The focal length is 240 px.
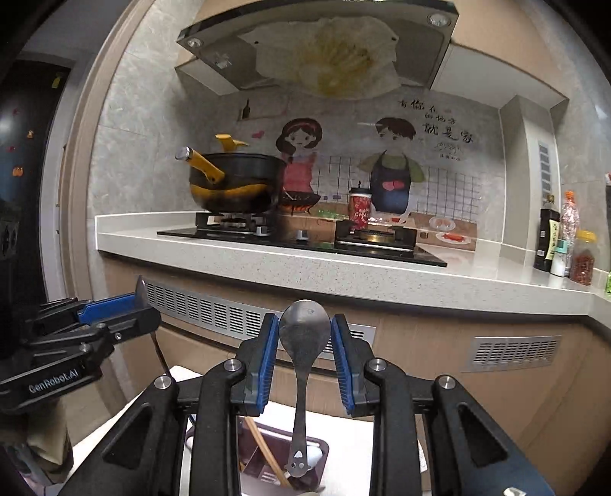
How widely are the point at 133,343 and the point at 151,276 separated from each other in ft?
0.99

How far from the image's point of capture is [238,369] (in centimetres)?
7.5

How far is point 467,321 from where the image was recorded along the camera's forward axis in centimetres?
32.6

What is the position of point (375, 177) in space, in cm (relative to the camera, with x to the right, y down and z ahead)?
(27.8, -31.8, 85.2)

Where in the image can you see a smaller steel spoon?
[304,332]

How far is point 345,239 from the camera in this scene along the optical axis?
57.7 centimetres

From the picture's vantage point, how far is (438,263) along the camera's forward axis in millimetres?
387

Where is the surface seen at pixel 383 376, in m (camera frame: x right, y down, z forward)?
(0.027, 0.040, 0.070)

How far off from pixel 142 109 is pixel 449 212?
48.27 inches

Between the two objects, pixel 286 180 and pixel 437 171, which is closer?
pixel 437 171

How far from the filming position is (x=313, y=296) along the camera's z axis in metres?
0.39

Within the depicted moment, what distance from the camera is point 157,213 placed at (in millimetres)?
755

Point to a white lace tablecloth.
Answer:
[343,458]

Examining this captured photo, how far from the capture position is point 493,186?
0.71m

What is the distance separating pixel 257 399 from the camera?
0.07 meters

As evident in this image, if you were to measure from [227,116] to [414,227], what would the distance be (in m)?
1.00

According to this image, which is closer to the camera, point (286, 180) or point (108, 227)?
point (108, 227)

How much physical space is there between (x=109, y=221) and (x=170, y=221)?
0.29 m

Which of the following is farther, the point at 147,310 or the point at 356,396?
the point at 147,310
